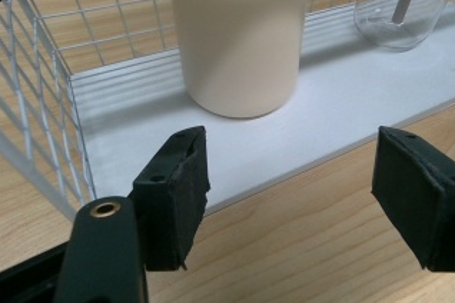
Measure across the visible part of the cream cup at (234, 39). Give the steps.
Real size ≈ 7.5 cm
Edges: (178, 39), (301, 39)
Apparent size = 301 - 178 = 123 px
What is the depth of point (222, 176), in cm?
19.1
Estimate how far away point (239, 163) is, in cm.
19.8
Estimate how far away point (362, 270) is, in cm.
17.6
